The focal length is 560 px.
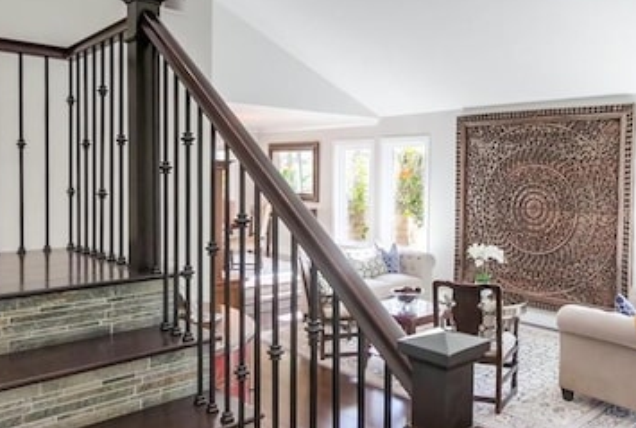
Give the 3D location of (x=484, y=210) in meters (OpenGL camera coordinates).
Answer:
(2.08, 0.05, -6.70)

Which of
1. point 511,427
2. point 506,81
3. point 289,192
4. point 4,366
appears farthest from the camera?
point 506,81

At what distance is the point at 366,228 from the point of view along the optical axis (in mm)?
8545

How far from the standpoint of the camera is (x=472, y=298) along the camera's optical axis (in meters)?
4.22

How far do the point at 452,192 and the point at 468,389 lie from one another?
6274 mm

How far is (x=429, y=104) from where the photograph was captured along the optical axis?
7.14 m

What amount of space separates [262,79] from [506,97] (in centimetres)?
297

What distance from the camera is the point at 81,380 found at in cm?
175

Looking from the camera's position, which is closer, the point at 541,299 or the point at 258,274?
the point at 258,274

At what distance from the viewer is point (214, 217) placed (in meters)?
1.99

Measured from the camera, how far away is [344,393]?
454 cm

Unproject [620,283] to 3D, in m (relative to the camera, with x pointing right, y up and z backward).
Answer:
(3.10, -0.72, -5.35)

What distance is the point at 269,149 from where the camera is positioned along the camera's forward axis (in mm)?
10273

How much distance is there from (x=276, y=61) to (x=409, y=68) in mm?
1772

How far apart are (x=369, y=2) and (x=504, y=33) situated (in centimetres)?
134

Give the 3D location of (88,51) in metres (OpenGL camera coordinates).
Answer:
(-1.00, 0.73, -2.66)

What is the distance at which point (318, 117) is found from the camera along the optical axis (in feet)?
25.7

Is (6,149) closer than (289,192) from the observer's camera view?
No

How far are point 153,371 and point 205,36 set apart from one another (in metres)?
2.45

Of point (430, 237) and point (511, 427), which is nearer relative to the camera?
point (511, 427)

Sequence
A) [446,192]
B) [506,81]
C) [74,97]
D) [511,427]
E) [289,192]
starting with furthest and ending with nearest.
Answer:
[446,192]
[506,81]
[511,427]
[74,97]
[289,192]

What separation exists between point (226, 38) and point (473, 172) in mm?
3396

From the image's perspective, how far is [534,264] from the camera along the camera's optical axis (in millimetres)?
6128
